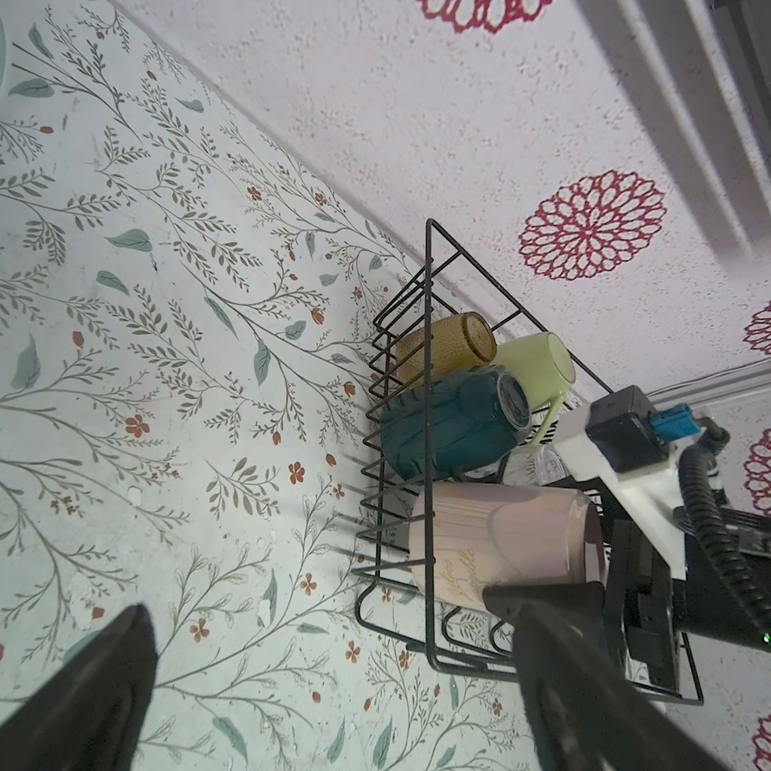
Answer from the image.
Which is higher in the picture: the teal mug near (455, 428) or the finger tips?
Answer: the teal mug near (455, 428)
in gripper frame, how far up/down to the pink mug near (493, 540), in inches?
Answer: 4.6 in down
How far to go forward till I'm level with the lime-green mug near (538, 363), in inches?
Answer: roughly 13.3 in
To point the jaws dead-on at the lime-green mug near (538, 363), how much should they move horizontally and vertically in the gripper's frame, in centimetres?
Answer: 19.5 cm right and 9.5 cm down
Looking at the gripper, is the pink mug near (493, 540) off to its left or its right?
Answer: right
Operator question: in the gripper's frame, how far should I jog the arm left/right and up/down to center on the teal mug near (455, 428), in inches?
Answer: 3.3 in right and 3.7 in down
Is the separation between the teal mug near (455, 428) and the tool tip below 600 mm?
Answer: yes
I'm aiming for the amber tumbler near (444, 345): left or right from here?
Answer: right
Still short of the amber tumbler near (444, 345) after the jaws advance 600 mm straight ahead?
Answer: no
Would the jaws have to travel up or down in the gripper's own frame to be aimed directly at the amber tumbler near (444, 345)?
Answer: down
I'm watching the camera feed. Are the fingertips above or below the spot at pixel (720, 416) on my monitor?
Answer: below
